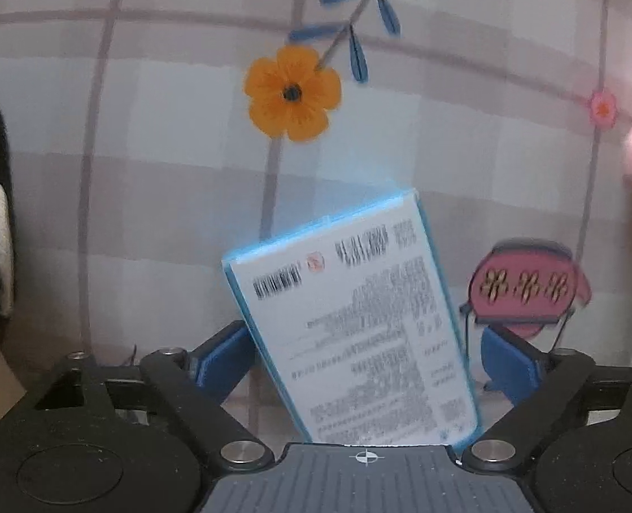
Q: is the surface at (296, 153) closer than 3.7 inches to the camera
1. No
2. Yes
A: 1.
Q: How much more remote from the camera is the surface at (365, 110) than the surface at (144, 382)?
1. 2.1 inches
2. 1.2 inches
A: 1.
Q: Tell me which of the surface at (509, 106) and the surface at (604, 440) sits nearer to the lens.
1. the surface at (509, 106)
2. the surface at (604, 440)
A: 2.
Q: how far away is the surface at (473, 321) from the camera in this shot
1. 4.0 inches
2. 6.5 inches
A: 2.
